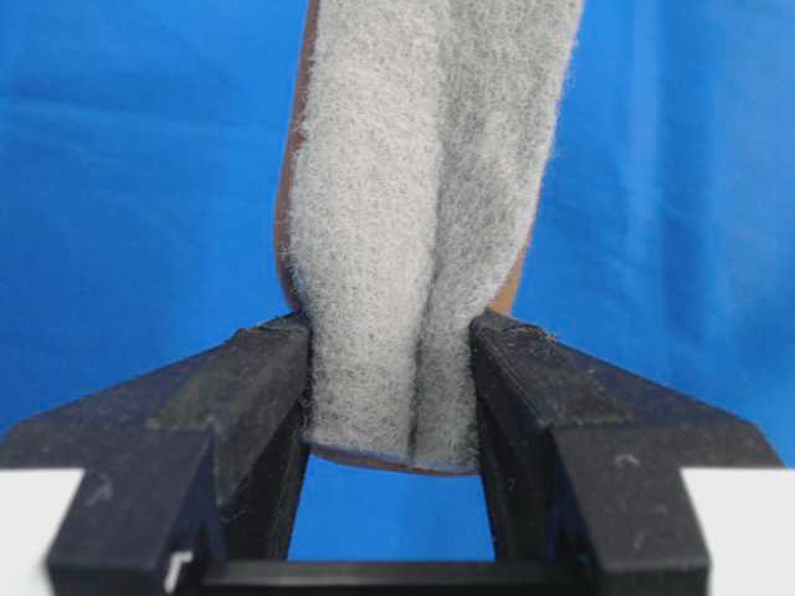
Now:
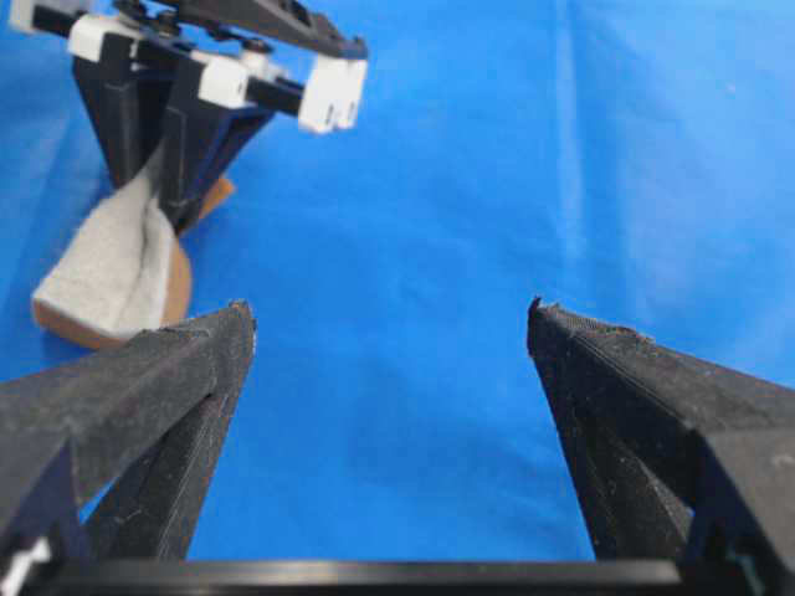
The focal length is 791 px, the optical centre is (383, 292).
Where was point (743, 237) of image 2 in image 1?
out of view
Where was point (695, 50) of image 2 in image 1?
out of view
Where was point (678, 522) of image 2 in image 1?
on the gripper
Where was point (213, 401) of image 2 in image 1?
on the gripper
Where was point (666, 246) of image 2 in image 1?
[764, 214]
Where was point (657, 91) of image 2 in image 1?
out of view
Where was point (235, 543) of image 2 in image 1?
out of view
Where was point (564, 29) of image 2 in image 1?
out of view
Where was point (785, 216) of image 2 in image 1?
out of view
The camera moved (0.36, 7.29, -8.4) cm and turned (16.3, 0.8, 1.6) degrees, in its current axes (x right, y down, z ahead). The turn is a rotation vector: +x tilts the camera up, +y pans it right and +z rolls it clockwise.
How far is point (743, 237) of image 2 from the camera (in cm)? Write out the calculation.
In image 1: out of view, so can't triangulate
Depth by eye: about 38.0 cm
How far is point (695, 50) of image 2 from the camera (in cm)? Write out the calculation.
In image 1: out of view, so can't triangulate
Depth by eye: about 45.2 cm
